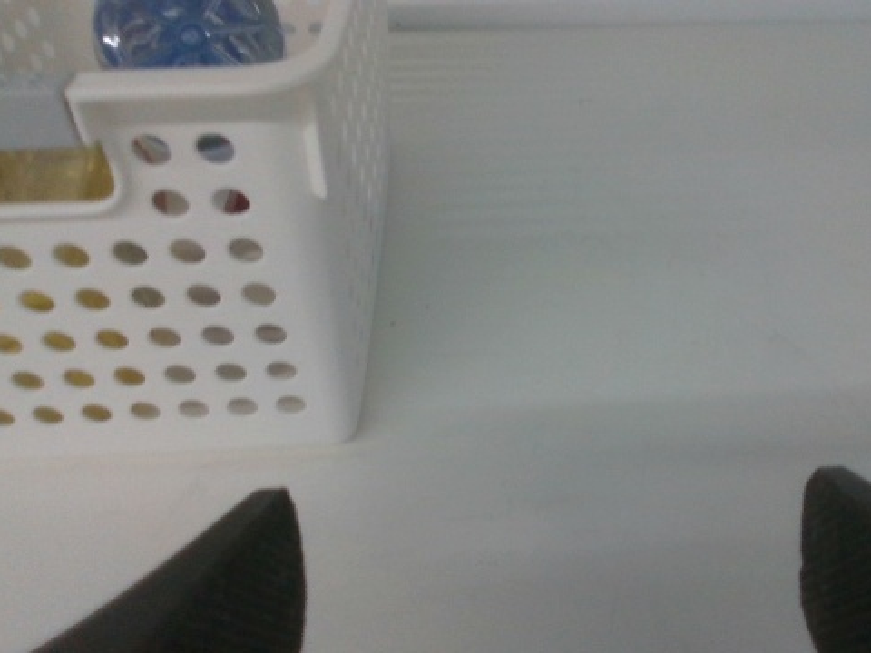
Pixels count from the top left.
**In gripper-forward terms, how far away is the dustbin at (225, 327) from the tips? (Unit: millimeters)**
123 mm

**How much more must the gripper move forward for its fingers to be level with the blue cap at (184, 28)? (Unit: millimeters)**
210 mm

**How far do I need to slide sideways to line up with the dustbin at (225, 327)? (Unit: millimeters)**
Left by 93 mm

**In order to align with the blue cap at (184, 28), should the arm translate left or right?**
Left

